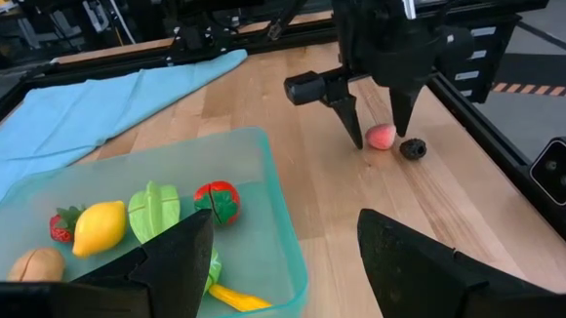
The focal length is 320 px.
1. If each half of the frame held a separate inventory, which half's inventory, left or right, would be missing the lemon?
right
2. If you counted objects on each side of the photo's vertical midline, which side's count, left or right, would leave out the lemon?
right
